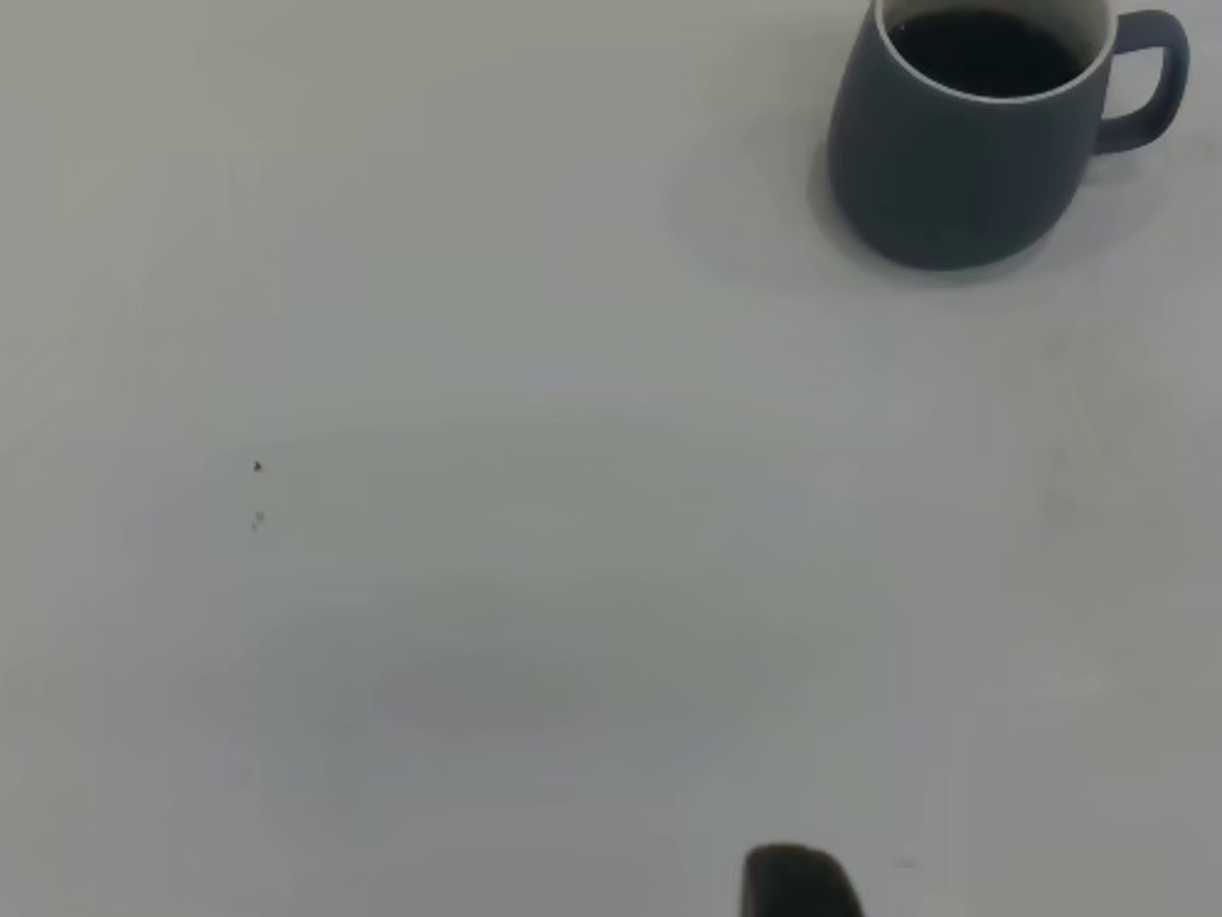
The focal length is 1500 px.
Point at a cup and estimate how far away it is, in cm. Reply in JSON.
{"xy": [974, 161], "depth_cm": 52.1}
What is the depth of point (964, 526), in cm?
53.6
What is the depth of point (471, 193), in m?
0.62
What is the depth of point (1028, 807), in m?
0.49
